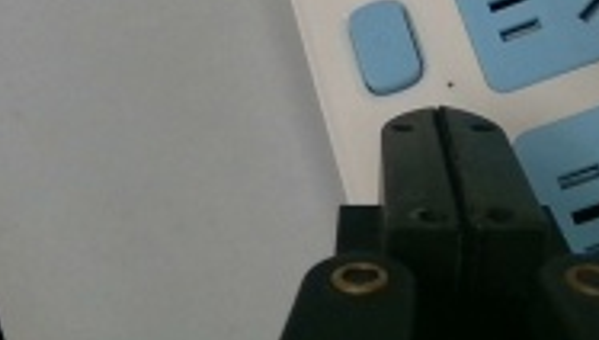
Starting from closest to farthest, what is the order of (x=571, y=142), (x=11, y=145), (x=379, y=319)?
(x=379, y=319), (x=571, y=142), (x=11, y=145)

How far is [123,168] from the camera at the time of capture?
18.1 centimetres

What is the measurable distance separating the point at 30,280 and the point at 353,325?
0.141m

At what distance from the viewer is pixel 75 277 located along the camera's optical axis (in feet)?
0.589

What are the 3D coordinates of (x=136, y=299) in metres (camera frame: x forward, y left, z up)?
(0.173, 0.038, -0.030)

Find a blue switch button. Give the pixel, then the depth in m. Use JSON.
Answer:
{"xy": [382, 46], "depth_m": 0.132}

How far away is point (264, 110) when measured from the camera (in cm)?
17.1

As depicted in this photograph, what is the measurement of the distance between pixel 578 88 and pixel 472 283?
6.2cm

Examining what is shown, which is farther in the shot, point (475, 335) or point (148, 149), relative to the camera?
point (148, 149)

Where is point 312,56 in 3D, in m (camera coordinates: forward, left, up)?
(0.139, -0.003, 0.023)

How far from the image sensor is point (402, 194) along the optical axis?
7.9 cm

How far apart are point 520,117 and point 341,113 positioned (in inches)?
1.33

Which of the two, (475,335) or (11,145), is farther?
(11,145)

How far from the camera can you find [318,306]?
0.066m

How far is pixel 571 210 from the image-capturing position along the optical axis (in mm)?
116

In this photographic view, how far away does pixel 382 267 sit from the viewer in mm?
71

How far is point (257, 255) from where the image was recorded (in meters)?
0.165
